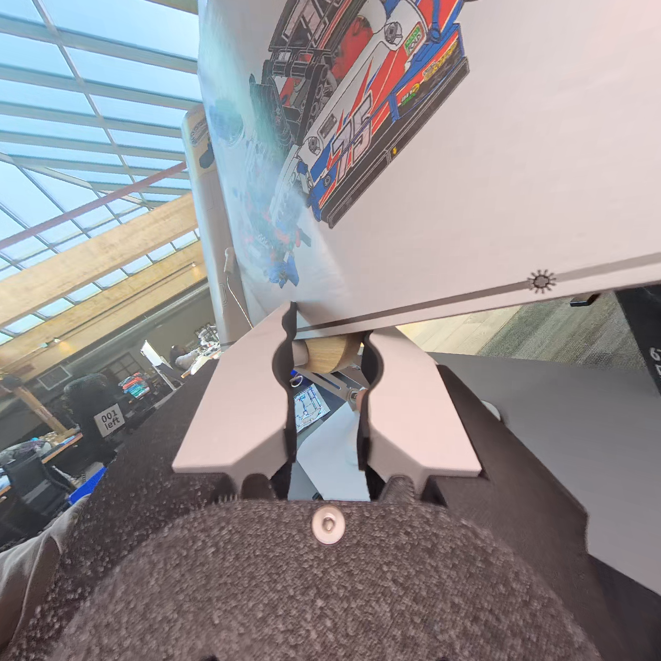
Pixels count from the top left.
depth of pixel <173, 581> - 4.3 centimetres.
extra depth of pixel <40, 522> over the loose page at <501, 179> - 232.7 centimetres.
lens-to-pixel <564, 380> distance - 23.8 centimetres.
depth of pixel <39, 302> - 444.8 centimetres.
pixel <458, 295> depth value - 8.0 centimetres.
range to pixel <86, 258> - 468.3 centimetres.
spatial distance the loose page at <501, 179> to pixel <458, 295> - 3.0 centimetres.
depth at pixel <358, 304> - 11.0 centimetres.
